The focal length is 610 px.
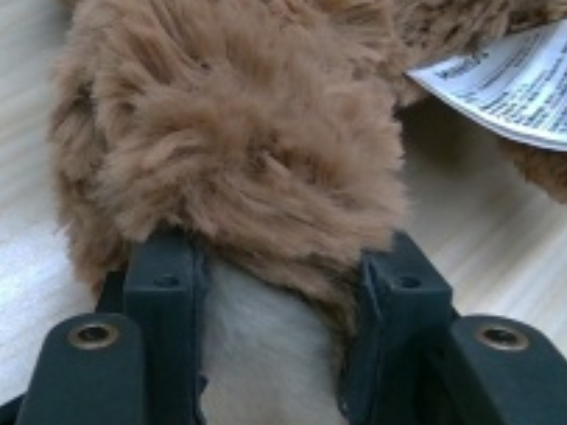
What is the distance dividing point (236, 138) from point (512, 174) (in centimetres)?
14.1

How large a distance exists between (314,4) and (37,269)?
87 mm

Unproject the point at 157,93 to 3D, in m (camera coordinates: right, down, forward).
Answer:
(-0.018, -0.017, 0.084)

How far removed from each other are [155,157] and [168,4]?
0.95 inches

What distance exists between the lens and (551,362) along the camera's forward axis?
7.0 centimetres

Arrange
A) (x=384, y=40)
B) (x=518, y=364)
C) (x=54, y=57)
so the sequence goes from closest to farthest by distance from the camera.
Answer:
1. (x=518, y=364)
2. (x=384, y=40)
3. (x=54, y=57)

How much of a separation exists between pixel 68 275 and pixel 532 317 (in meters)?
0.119

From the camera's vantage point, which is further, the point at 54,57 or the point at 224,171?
the point at 54,57

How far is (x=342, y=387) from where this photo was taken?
8.4 centimetres

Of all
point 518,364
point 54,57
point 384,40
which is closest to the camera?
point 518,364

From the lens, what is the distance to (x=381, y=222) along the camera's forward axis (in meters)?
0.087

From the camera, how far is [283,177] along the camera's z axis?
0.082 m

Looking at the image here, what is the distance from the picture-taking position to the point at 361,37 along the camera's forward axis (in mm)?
99

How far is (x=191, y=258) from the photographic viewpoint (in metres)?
0.079

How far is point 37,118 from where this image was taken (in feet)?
0.530

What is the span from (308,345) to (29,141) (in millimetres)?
109

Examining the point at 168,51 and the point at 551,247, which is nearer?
the point at 168,51

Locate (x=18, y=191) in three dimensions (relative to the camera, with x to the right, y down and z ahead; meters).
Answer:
(-0.067, -0.005, 0.146)

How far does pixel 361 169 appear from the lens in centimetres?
8.7

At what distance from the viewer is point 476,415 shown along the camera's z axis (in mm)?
64

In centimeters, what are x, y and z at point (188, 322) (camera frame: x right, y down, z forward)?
(-1.2, 1.4, 7.4)

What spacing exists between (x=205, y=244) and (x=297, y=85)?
0.086 ft

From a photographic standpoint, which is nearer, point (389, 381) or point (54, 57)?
point (389, 381)
